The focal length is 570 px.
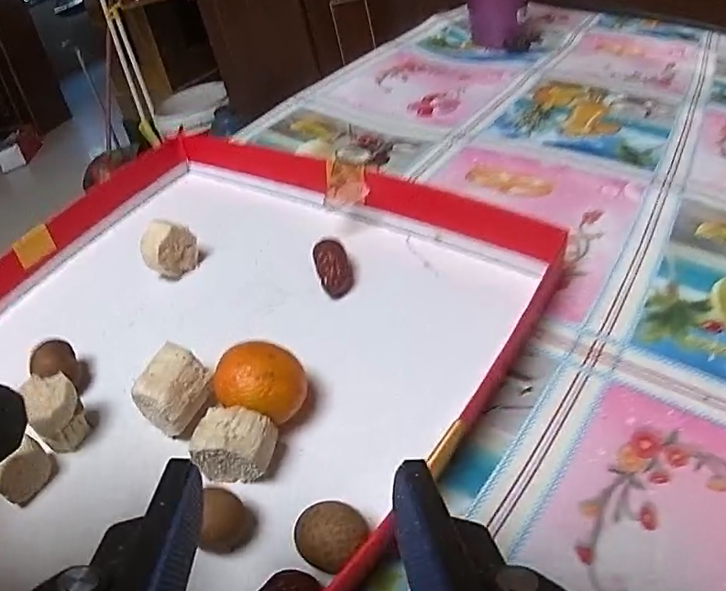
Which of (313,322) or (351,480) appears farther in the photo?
(313,322)

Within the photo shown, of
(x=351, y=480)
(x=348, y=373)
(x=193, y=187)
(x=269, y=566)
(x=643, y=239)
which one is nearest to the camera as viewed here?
(x=269, y=566)

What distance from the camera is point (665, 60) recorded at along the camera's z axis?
45.2 cm

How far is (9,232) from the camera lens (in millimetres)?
2105

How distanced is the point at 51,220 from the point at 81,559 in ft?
0.681

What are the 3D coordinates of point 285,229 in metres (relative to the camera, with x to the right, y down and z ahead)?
(-0.041, -0.035, 0.299)

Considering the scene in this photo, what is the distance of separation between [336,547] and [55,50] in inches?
166.88

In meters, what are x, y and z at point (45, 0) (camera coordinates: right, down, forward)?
(-2.589, -2.567, 3.760)

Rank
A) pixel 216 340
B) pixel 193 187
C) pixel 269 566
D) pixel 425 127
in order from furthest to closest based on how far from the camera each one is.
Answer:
pixel 425 127, pixel 193 187, pixel 216 340, pixel 269 566

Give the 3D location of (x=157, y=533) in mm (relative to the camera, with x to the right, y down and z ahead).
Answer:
(-33, 39, 81)

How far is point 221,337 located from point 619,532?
17.8 cm

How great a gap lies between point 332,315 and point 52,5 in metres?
4.924

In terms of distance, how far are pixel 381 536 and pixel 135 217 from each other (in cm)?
26.5

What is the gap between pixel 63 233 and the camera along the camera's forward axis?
0.302 m

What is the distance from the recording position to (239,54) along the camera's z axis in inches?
63.19

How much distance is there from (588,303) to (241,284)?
16.1 centimetres

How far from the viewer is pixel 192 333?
0.246 m

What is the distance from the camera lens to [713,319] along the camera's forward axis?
0.216 m

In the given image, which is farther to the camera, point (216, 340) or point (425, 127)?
point (425, 127)

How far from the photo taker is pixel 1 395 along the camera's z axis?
0.383ft

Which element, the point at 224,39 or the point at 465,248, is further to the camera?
the point at 224,39

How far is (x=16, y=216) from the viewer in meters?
2.227

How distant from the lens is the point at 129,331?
251 millimetres
